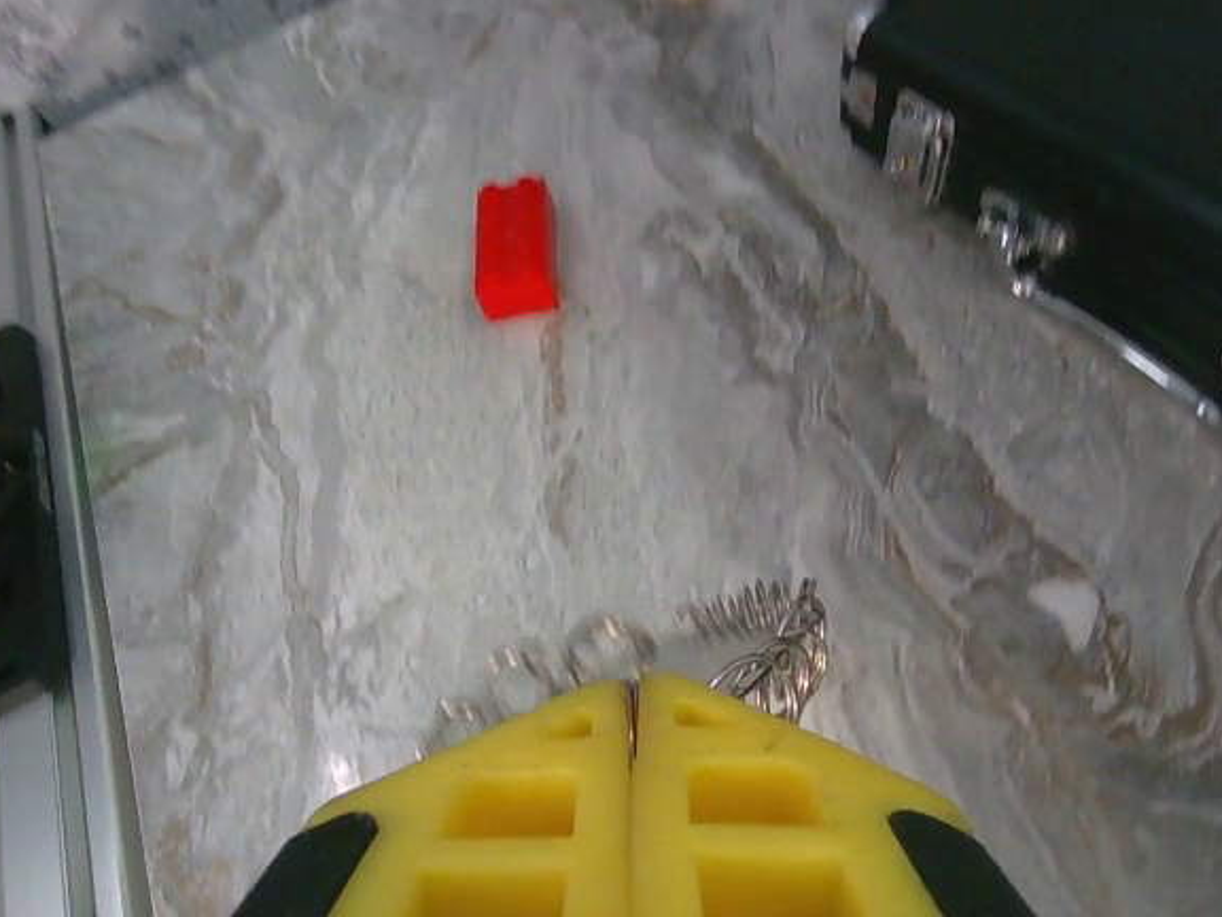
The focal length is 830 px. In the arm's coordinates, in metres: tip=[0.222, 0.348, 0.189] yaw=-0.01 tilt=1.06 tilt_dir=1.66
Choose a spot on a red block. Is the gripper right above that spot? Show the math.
Red block: pixel (514, 264)
Spot straight below the gripper: (735, 877)
Offset right in the image ~ -0.070 m
Offset up in the image ~ 0.222 m
Image right, in the arm's axes = (cos(yaw), sin(yaw)) = (cos(-0.01), sin(-0.01)) = (1.000, -0.010)
Image up, in the arm's axes = (-sin(yaw), cos(yaw)) = (0.010, 1.000)
Move = offset right * image right + offset up * image up = -0.070 * (1.000, -0.010) + 0.222 * (0.010, 1.000) = (-0.068, 0.223) m
Target = tip + move = (0.222, 0.348) + (-0.068, 0.223) = (0.154, 0.571) m
Length of the move = sqrt((-0.068)**2 + 0.223**2) = 0.233 m
Lined up (within 0.02 m)? 0.233 >= 0.02, so no
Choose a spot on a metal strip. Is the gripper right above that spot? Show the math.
Metal strip: pixel (41, 841)
Spot straight below the gripper: (735, 877)
Offset right in the image ~ -0.230 m
Offset up in the image ~ 0.017 m
Image right, in the arm's axes = (cos(yaw), sin(yaw)) = (cos(-0.01), sin(-0.01)) = (1.000, -0.010)
Image up, in the arm's axes = (-sin(yaw), cos(yaw)) = (0.010, 1.000)
Move = offset right * image right + offset up * image up = -0.230 * (1.000, -0.010) + 0.017 * (0.010, 1.000) = (-0.230, 0.019) m
Target = tip + move = (0.222, 0.348) + (-0.230, 0.019) = (-0.008, 0.367) m
Length of the move = sqrt((-0.230)**2 + 0.019**2) = 0.231 m
Lined up (within 0.02 m)? 0.231 >= 0.02, so no
